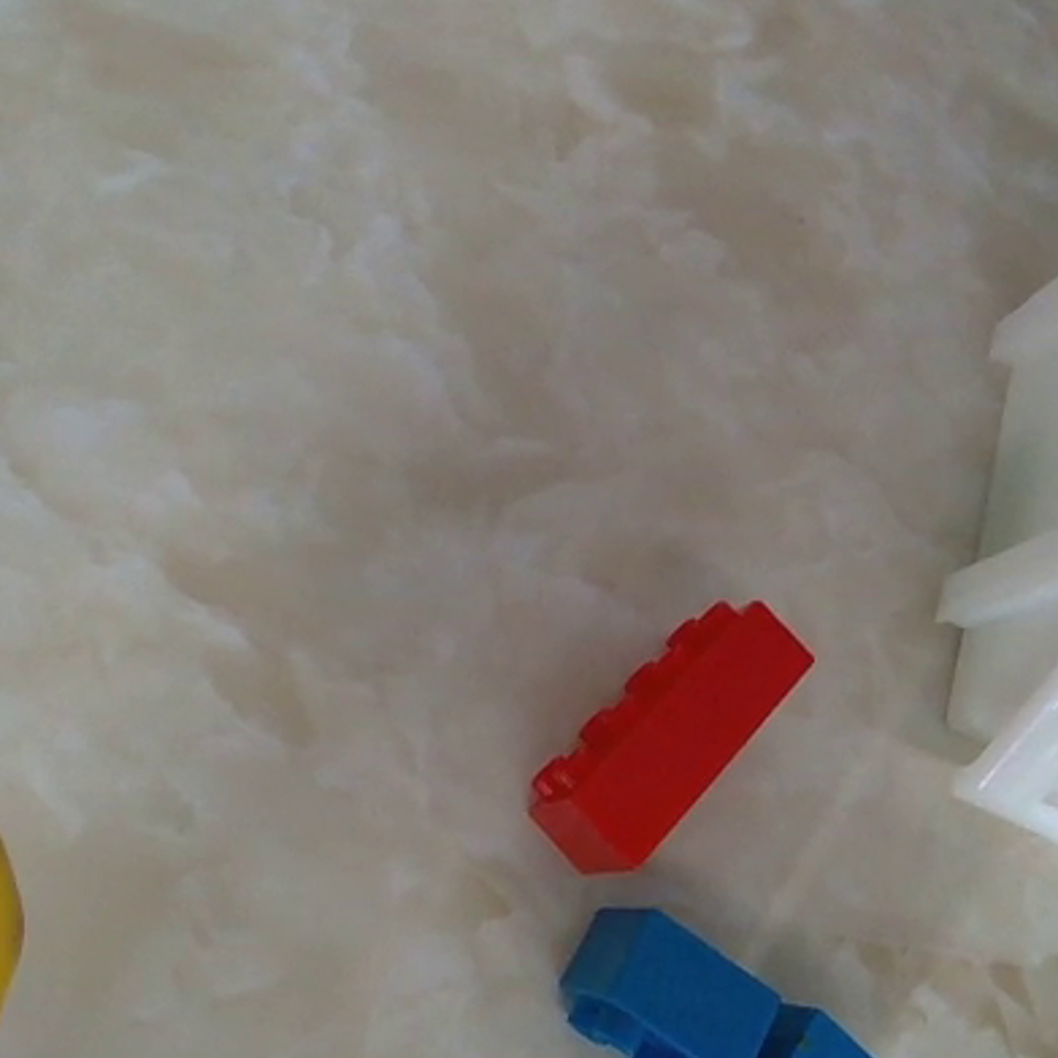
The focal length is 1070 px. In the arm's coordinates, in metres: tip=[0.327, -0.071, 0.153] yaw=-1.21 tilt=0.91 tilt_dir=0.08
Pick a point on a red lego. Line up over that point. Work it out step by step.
Red lego: at (669, 734)
Where the gripper would land: (309, 920)
Offset right in the picture ≈ 0.066 m
Offset up in the picture ≈ 0.036 m
Picture right, in the arm's axes = (cos(yaw), sin(yaw)) = (cos(-1.21), sin(-1.21)) = (0.353, -0.936)
Picture up, in the arm's axes = (-sin(yaw), cos(yaw)) = (0.936, 0.353)
Move = offset right * picture right + offset up * picture up = 0.066 * (0.353, -0.936) + 0.036 * (0.936, 0.353) = (0.057, -0.049) m
New position = tip + move = (0.327, -0.071) + (0.057, -0.049) = (0.384, -0.120) m
Distance to move = sqrt(0.057^2 + (-0.049)^2) = 0.075 m
Lined up to begin with (within 0.02 m)? 0.075 >= 0.02, so no
